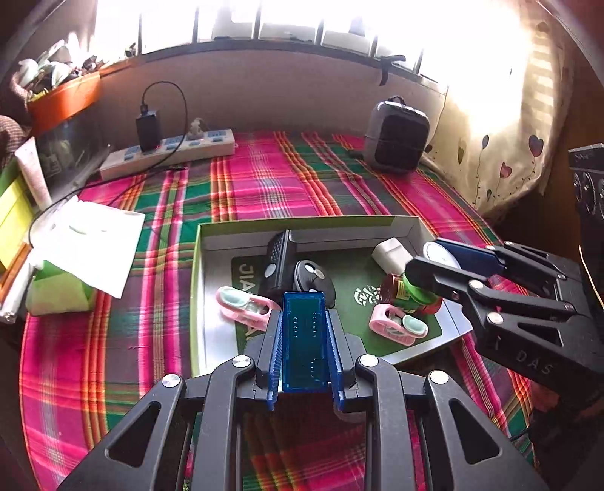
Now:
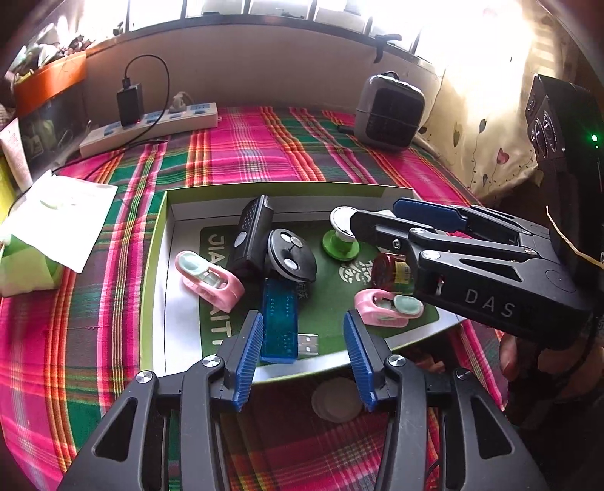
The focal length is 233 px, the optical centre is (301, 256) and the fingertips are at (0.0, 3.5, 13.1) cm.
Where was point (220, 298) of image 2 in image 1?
[263, 322]
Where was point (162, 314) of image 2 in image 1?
[203, 336]
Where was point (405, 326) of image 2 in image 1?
[412, 344]
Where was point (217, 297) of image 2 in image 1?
[261, 322]
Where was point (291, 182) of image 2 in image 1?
[312, 217]
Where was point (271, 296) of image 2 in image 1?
[294, 315]
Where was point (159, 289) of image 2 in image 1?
[199, 314]
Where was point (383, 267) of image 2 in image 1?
[389, 287]
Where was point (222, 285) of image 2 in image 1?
[263, 311]
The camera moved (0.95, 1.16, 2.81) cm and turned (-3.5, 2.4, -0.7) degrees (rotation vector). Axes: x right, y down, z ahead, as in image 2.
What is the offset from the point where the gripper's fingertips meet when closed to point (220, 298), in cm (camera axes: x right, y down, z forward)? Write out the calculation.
Match in image 1: (263, 322)
Lens distortion: too large to triangulate
Estimated depth ≈ 13.2 cm
Right of the camera ≈ -4.9 cm
Down from the camera ≈ 2.5 cm
From the fingertips = (right, down, depth) − fingertips = (-4.9, 2.5, 13.2) − (0.0, 3.5, 13.1) = (-4.9, -1.0, 0.1) cm
Between the fingers? maybe
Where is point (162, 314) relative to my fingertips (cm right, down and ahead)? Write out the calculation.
Match in image 1: (203, 336)
Lens distortion: too large to triangulate
Estimated depth ≈ 13.1 cm
Right of the camera ≈ -9.2 cm
Down from the camera ≈ 3.8 cm
From the fingertips = (right, down, depth) − fingertips = (-9.2, 3.8, 13.1) − (0.0, 3.5, 13.1) = (-9.2, 0.3, 0.0) cm
Between the fingers? no
